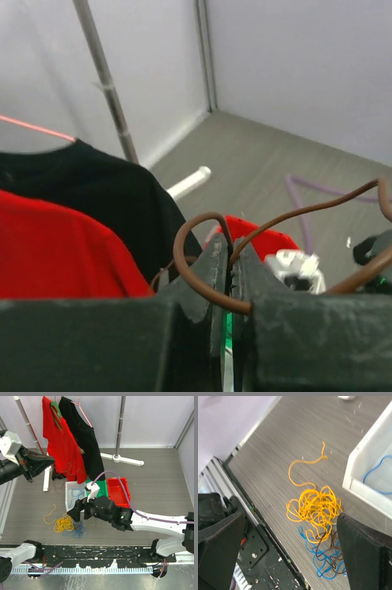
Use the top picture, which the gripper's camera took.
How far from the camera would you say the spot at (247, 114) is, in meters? 1.094 meters
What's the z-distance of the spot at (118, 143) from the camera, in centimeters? 90.5 centimeters
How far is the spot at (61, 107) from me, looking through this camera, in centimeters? 74.3 centimeters
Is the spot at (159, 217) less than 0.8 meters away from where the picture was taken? yes
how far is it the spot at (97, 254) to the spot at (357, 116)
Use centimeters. 74.2 centimeters
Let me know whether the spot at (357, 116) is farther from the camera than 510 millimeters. yes
